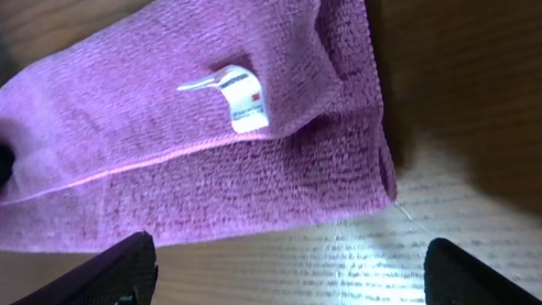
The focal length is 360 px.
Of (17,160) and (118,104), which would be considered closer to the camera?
(118,104)

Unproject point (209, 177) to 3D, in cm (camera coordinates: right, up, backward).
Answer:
(-2.4, -1.0, -14.7)

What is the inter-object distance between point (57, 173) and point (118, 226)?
5.7cm

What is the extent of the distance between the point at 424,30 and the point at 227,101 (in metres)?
0.073

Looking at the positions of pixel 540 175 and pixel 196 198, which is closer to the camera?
pixel 540 175

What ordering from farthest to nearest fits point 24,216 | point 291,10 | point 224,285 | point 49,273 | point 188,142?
point 49,273, point 24,216, point 224,285, point 188,142, point 291,10

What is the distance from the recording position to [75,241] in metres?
0.208

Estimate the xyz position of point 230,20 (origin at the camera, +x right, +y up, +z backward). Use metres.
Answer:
(-0.013, 0.043, -0.116)

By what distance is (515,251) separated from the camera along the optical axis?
11.1 centimetres

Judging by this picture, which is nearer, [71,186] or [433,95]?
[433,95]

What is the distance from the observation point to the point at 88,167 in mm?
191

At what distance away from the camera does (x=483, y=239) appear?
0.115m

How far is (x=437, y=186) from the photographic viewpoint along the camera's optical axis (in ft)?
0.394

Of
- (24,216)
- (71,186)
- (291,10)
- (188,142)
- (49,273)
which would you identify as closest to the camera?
(291,10)

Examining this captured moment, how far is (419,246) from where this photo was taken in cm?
12.6

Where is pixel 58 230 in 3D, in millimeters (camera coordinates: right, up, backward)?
(-124, -45, -217)

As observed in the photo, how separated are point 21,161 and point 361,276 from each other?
0.224 m

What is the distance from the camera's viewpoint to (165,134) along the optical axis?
0.156m

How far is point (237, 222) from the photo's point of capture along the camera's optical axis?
0.460 feet

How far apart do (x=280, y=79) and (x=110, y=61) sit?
82 millimetres

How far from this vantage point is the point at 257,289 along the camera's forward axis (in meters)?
0.168

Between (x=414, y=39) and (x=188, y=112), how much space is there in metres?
0.089

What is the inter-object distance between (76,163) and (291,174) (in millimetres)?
132
